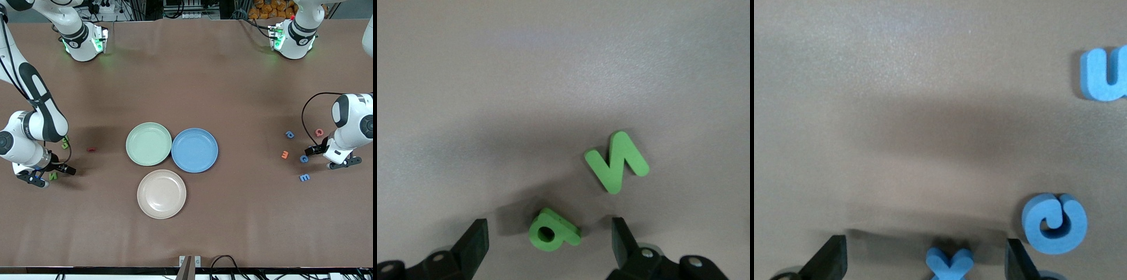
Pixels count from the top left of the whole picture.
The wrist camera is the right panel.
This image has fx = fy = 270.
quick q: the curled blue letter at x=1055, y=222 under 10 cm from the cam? Nope
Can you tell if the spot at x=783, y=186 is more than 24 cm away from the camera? Nope
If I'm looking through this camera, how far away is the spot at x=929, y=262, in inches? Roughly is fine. ~6 in
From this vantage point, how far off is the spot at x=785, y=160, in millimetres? ~146 mm
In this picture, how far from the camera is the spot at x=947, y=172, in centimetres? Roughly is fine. ~14 cm
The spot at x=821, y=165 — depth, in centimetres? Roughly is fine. ~15 cm
